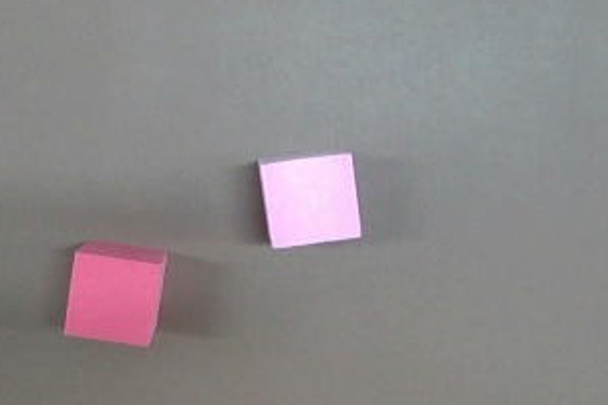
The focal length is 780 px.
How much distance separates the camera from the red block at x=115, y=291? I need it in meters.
~0.538 m
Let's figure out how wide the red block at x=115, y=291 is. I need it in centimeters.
~6.4 cm
